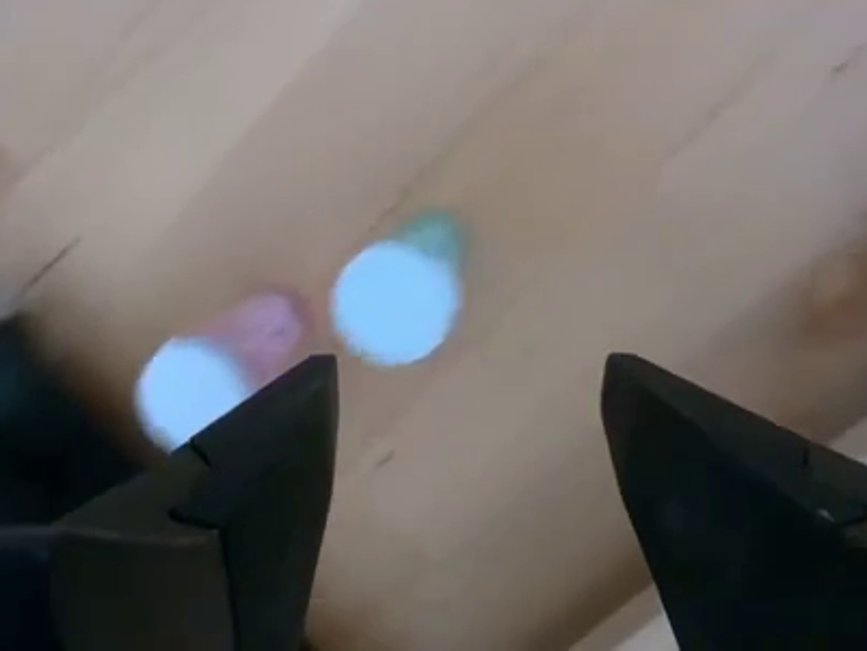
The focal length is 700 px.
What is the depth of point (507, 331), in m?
0.216
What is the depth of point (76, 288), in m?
0.235
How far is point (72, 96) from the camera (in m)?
0.220
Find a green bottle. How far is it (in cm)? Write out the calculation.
Pixel: (401, 295)
Edge pixels: (334, 288), (463, 288)
Size in the image = 463 - 334 = 129 px
Real size ≈ 2.9 cm
Depth = focal length × real size / size in the image = 700 × 2.9 / 129 = 15.7 cm
